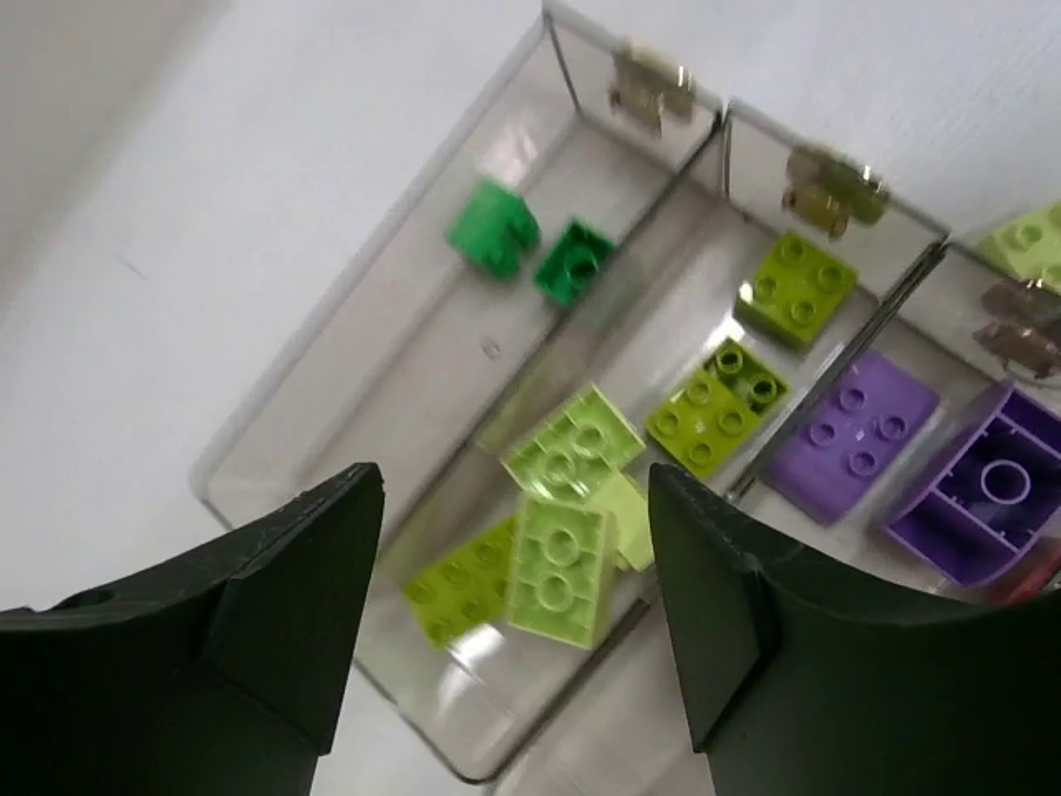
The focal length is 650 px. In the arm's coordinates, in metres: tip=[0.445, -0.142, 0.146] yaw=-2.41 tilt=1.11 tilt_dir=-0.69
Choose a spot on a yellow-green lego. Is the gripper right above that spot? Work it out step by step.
Yellow-green lego: pixel (458, 592)
Going straight down, the gripper lands at: (592, 498)
Gap right in the picture: about -0.056 m
Gap up in the picture: about -0.034 m
Picture right, in the arm's axes = (cos(yaw), sin(yaw)) = (cos(-2.41), sin(-2.41)) = (-0.744, -0.668)
Picture up, in the arm's axes = (-sin(yaw), cos(yaw)) = (0.668, -0.744)
Move = gap right * picture right + gap up * picture up = -0.056 * (-0.744, -0.668) + (-0.034) * (0.668, -0.744) = (0.019, 0.063) m
Target = tip + move = (0.445, -0.142) + (0.019, 0.063) = (0.464, -0.079) m
Distance to move = sqrt(0.019^2 + 0.063^2) = 0.066 m
Lined up (within 0.02 m)? 0.066 >= 0.02, so no
